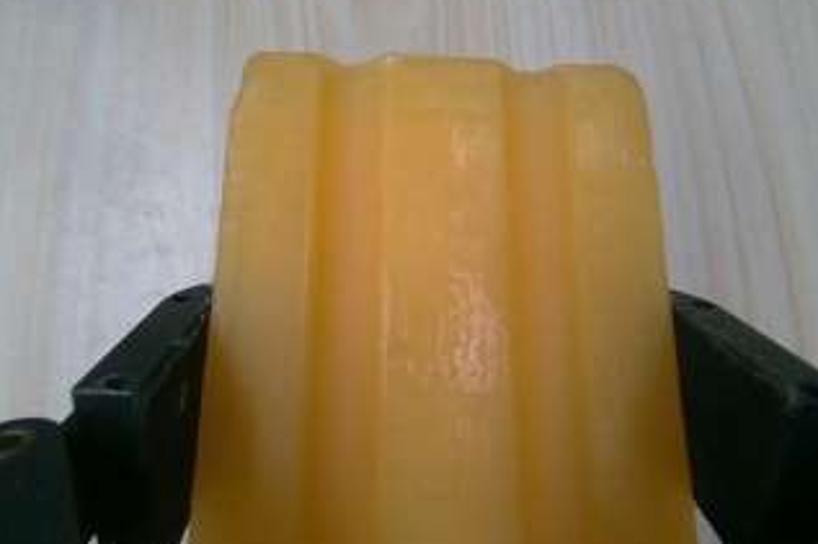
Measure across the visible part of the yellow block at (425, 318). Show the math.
Actual size: about 6.6 cm
Opposite edges: (212, 318), (669, 318)
Size in pixels = 669 - 212 = 457 px
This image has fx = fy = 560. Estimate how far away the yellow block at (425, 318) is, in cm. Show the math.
Depth = focal length * actual size / size in pixels = 560 * 6.6 / 457 = 8.1 cm
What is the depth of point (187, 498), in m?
0.076
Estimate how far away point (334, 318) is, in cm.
8.0
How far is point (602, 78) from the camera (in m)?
0.088
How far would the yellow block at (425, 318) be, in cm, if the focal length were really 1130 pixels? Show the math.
Depth = focal length * actual size / size in pixels = 1130 * 6.6 / 457 = 16.3 cm
